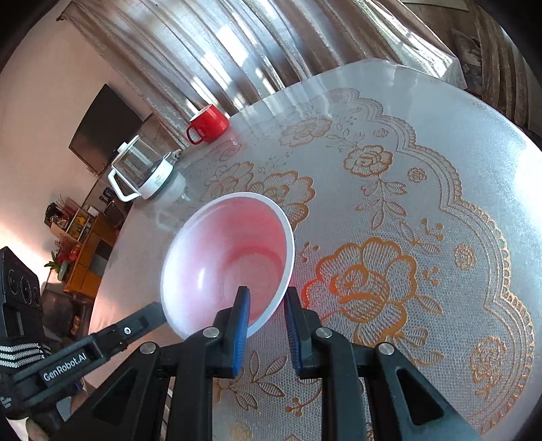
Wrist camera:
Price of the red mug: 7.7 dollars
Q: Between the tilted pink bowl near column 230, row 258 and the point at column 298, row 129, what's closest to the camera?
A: The tilted pink bowl near column 230, row 258
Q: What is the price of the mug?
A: 7.7 dollars
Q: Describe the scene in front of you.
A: A tilted container, white outside and pink inside, is at the gripper's fingers over a table covered with a shiny cloth with gold floral patterns. A red mug and a clear jug with a white handle and base stand farther back, near silvery curtains. A dark screen and some wooden furniture are visible in the background.
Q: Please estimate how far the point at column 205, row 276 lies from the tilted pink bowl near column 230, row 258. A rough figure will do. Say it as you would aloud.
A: Three centimetres
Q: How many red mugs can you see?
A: There is one red mug.
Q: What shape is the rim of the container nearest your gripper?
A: Its rim is round, and looks oval from this angle.
